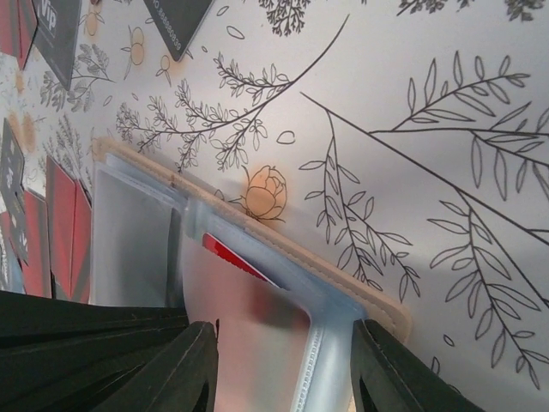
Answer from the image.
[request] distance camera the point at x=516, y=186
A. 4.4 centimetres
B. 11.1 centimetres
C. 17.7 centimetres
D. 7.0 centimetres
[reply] D
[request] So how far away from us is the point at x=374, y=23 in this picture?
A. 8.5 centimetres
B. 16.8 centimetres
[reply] A
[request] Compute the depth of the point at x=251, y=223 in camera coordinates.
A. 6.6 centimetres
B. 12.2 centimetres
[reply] B
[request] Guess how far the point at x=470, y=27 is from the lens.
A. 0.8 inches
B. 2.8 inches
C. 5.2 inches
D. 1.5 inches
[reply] B
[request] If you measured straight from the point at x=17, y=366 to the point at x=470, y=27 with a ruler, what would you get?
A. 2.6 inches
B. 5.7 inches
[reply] B
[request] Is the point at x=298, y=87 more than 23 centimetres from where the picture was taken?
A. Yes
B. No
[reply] B
